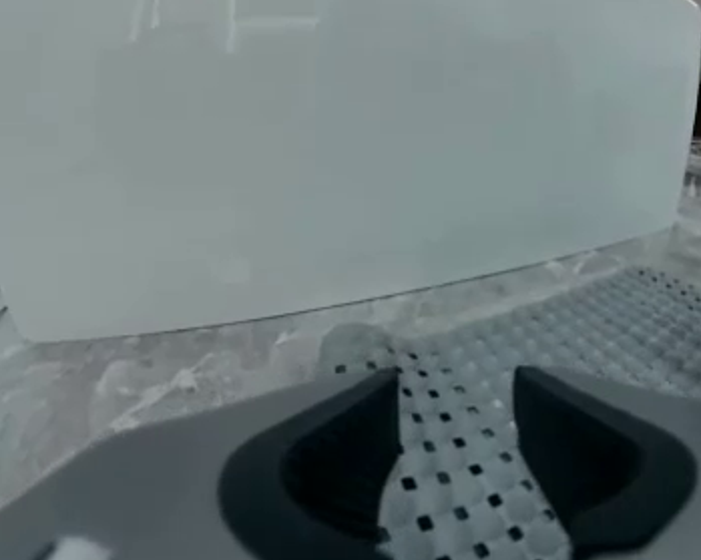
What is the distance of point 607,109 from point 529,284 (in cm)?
31.7

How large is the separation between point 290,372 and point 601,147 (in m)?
0.544

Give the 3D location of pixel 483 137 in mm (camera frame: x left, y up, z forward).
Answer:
(-159, 178, 324)

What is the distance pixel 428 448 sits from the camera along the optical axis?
0.221 m

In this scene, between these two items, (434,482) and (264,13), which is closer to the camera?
(434,482)

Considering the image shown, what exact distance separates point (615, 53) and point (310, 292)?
58.5cm

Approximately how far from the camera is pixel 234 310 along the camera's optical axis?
0.410 meters

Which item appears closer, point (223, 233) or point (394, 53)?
point (394, 53)

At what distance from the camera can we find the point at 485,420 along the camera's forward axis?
0.228 metres

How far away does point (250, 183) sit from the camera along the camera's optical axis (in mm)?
331

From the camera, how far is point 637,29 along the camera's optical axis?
0.761 feet

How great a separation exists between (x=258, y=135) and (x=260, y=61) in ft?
0.250

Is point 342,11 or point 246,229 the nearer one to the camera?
point 342,11

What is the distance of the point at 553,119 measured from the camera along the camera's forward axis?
12.36 inches

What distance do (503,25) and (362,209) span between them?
29.1 cm

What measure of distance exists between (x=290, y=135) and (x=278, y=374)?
0.245 m

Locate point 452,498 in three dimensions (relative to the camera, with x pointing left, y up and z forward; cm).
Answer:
(-5.7, -15.1, 18.2)

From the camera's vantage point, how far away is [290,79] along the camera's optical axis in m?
0.279

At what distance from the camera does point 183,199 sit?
0.333 metres

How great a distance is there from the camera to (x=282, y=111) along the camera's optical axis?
29.6 centimetres

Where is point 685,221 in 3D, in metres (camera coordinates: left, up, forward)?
(-0.859, 0.113, 0.467)
